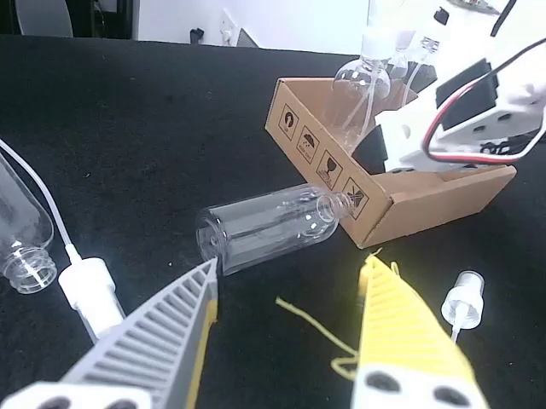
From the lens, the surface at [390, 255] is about 300 millimetres away.
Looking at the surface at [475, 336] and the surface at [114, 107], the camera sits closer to the surface at [475, 336].
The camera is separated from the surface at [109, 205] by 262 millimetres.
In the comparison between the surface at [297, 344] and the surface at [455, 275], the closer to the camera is the surface at [297, 344].
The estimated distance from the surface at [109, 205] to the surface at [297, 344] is 153 millimetres.
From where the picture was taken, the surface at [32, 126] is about 295 millimetres away.
